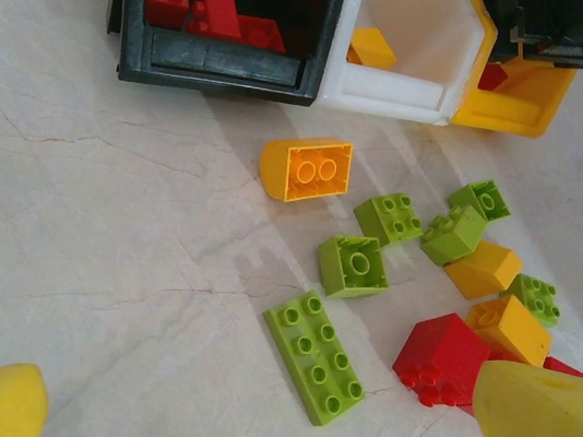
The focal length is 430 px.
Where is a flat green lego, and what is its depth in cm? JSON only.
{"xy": [313, 357], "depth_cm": 22.3}
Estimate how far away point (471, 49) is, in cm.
29.2
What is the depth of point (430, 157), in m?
0.344
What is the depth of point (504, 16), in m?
0.290
